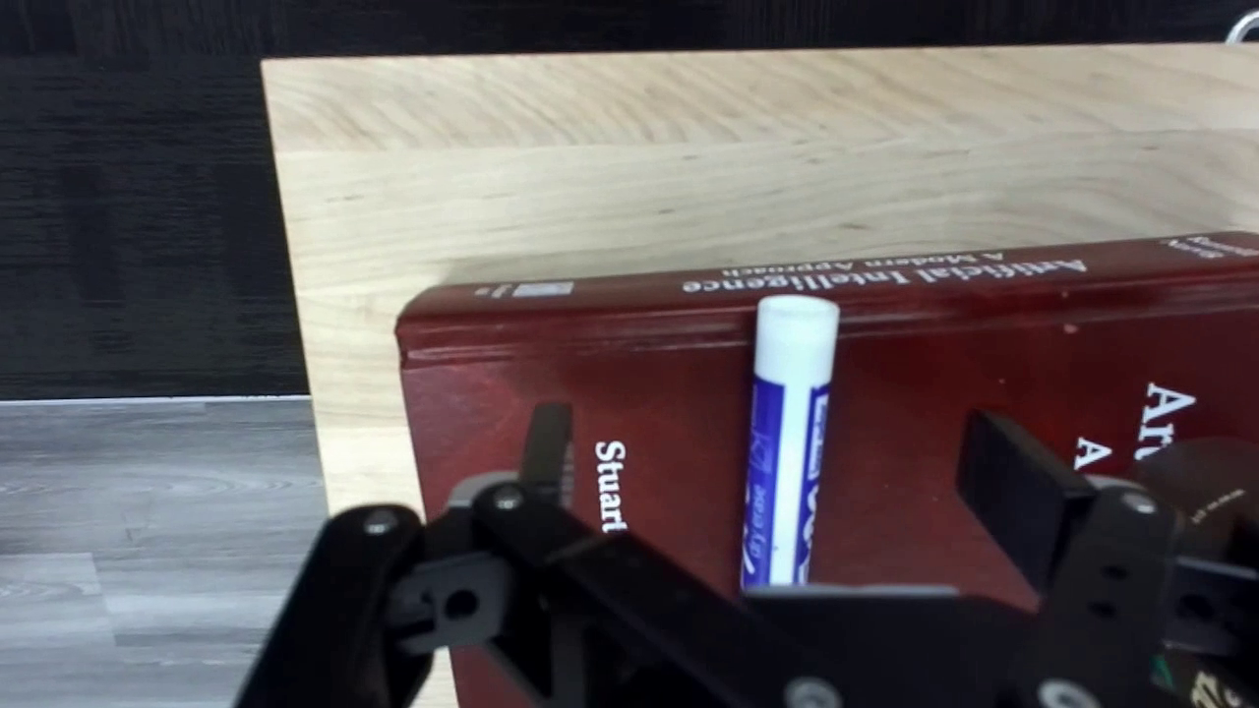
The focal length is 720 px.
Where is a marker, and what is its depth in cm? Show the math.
Position in the image: (792, 442)
Opposite edges: (750, 440), (822, 445)
Size in pixels = √((822 - 750)² + (445 - 440)²) = 72 px
Physical size ≈ 1.7 cm
Depth = focal length · physical size / size in pixels = 720 · 1.7 / 72 = 17.0 cm
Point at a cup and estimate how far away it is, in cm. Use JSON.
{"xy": [1205, 488], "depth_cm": 17.2}
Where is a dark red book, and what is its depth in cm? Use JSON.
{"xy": [906, 414], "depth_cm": 18.8}
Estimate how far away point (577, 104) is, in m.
0.203
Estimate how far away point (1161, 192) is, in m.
0.212
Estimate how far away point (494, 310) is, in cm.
18.5
